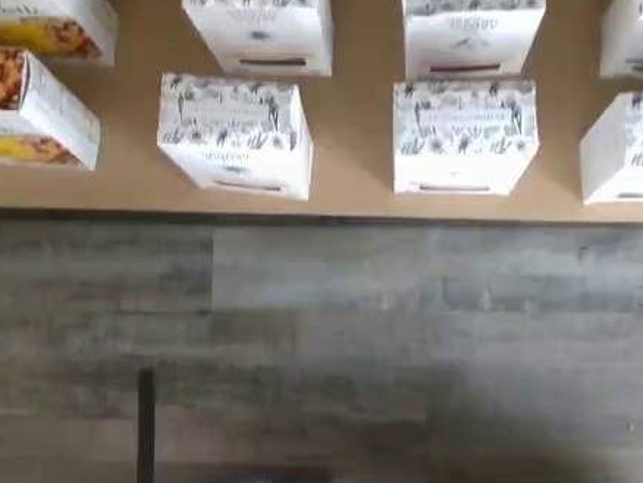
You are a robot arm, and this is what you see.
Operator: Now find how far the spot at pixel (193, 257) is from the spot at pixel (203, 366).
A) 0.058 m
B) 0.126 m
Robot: B)
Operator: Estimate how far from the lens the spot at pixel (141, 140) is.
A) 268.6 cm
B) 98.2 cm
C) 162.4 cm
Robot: B)
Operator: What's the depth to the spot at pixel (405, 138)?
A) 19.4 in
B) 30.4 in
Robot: B)
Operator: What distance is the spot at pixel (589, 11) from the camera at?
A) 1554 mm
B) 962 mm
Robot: B)
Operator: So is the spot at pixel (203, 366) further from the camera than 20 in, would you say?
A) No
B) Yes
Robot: B)
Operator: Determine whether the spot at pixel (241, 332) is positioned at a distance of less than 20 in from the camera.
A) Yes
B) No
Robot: B)
